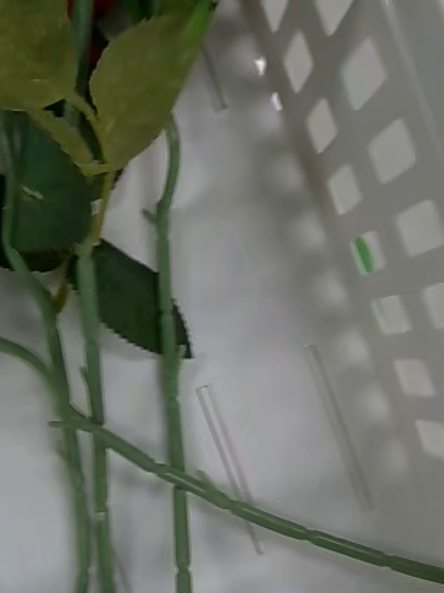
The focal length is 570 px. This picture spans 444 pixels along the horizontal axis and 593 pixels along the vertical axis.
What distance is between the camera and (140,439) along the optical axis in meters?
0.224

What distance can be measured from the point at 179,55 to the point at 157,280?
3.44 inches

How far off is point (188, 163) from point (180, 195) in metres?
0.013

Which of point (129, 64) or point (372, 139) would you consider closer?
point (129, 64)

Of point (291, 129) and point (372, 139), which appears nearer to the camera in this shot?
point (372, 139)

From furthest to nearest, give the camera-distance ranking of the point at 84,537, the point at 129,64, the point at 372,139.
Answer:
1. the point at 84,537
2. the point at 372,139
3. the point at 129,64

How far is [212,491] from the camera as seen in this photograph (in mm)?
223

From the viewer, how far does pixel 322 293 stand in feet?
0.770

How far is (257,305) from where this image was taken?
23.3 centimetres

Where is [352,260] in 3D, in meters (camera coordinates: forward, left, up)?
(0.227, -0.051, 0.014)

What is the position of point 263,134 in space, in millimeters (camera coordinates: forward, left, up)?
(237, -16, 65)

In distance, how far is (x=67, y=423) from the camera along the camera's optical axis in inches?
8.60

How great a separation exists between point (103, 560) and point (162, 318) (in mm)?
100

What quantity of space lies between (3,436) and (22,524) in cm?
3.6

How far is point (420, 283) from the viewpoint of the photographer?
0.618 ft

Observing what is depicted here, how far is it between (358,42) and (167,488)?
17.1cm

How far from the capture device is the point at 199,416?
22.7 centimetres

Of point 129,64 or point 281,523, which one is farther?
point 281,523

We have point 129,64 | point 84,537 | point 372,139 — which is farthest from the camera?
point 84,537

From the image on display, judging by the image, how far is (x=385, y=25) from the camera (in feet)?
0.541

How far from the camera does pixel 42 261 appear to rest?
0.213 m

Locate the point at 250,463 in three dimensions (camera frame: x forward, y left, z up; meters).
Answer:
(0.227, -0.011, -0.068)

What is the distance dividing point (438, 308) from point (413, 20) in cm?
8.2
